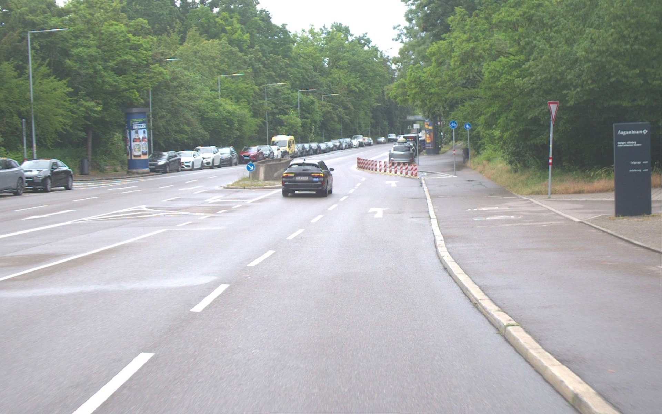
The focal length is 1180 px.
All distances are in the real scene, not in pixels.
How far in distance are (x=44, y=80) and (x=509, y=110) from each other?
1212 inches

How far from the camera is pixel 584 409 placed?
7.83 m

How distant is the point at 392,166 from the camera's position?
70930 mm

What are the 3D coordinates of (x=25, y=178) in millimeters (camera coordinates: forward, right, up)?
(47255, -12119, 972)

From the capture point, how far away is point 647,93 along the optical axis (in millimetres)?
42490

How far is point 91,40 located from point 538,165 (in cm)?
3050

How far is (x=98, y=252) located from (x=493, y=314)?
998cm

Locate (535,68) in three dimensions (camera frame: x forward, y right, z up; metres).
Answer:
(46.35, 8.12, 5.23)

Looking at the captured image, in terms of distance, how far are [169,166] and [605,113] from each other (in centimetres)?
4149

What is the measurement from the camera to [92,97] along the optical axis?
71665 mm

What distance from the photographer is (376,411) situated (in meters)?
7.72

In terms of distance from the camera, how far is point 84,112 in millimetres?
71852

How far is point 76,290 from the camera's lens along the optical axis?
15.3 metres

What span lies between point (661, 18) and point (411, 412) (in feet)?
116

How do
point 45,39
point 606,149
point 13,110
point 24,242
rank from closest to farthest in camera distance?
point 24,242 < point 606,149 < point 13,110 < point 45,39

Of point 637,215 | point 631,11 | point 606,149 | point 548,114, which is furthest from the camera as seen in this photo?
point 606,149

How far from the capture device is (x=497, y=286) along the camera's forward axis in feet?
49.8

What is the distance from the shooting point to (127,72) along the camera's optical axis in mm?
75508

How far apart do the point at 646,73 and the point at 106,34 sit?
142ft

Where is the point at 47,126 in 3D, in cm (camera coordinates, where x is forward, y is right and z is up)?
(6610, -1574, 424)

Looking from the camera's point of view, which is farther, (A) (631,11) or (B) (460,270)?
(A) (631,11)

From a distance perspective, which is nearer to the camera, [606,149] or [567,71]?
[567,71]

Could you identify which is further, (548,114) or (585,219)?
(548,114)
